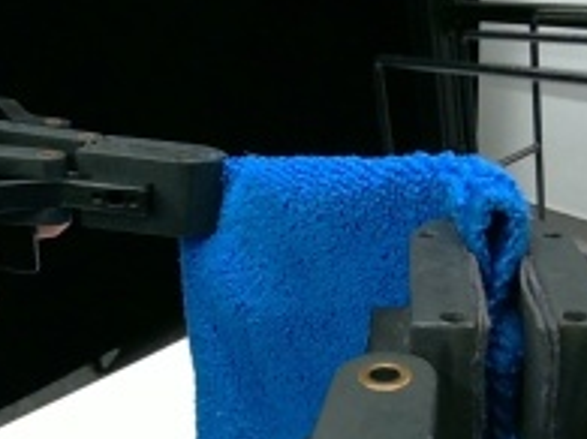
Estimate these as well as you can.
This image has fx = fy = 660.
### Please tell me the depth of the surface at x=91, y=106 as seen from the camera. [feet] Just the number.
4.4

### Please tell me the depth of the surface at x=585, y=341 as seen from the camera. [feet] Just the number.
0.2

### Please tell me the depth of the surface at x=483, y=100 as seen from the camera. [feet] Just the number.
5.9

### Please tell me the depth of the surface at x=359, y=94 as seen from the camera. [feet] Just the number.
5.5

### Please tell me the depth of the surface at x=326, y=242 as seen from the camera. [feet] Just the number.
0.5

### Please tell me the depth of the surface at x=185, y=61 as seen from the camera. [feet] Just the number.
4.6

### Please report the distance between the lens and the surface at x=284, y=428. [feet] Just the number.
0.6

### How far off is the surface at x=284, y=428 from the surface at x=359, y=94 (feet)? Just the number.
5.1

